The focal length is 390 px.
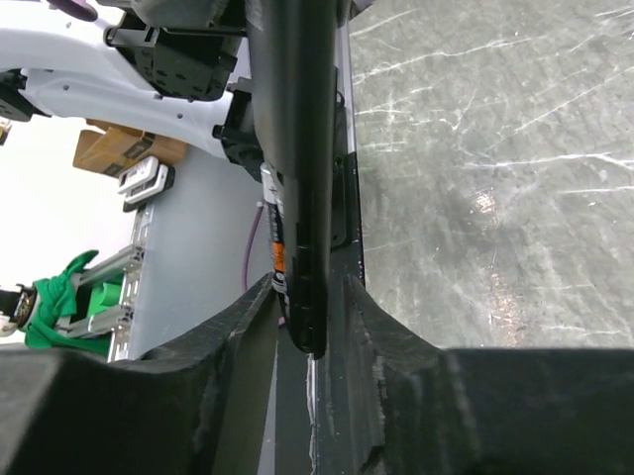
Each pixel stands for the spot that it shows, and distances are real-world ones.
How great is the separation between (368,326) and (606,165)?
287 mm

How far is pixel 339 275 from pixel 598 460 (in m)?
0.391

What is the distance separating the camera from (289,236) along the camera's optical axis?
93mm

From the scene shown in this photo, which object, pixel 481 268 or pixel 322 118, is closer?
pixel 322 118

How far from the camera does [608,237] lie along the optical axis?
0.271m

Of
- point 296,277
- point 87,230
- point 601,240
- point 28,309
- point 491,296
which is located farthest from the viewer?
point 87,230

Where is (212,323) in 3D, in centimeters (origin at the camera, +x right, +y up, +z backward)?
(-2.8, -2.2, -9.6)

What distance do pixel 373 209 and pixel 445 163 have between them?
0.285 feet

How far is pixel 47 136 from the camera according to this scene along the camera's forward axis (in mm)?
1652

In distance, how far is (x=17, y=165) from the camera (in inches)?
63.77

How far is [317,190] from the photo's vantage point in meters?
0.085

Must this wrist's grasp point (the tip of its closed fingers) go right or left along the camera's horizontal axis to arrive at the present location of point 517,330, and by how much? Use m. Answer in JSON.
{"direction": "right", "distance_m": 0.150}

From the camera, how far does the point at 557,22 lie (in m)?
0.348

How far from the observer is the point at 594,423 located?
30mm

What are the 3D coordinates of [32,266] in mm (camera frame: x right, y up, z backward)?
(-1022, -110, -1347)

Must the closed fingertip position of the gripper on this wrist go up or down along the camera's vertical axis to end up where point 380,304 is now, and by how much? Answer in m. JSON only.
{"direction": "down", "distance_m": 0.048}

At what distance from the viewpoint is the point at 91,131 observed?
80.0cm

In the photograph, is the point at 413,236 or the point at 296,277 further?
the point at 413,236

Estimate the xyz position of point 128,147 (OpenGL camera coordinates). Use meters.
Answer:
(-0.368, 0.164, -0.725)

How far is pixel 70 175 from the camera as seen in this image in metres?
1.317

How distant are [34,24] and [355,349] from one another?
0.326m

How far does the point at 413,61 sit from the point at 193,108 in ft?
0.838

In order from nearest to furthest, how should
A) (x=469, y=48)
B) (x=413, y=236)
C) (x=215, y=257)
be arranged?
(x=413, y=236) < (x=469, y=48) < (x=215, y=257)

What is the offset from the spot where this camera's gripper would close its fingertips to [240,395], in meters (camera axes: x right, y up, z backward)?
(-0.012, -0.014, 0.071)

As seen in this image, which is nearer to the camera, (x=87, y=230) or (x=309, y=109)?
(x=309, y=109)

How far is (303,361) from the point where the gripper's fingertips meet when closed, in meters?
0.285

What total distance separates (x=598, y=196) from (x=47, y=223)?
1563 millimetres
